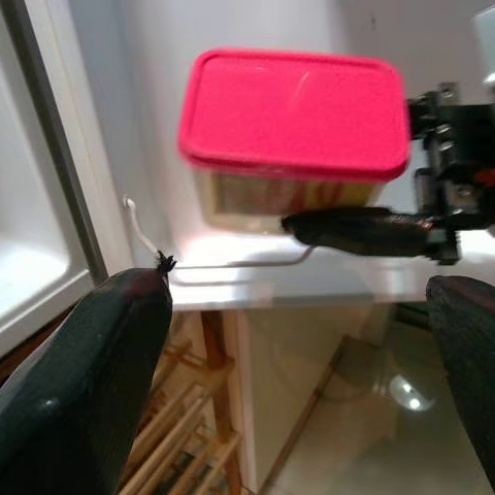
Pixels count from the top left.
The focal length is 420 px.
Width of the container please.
approximately 3.7 in

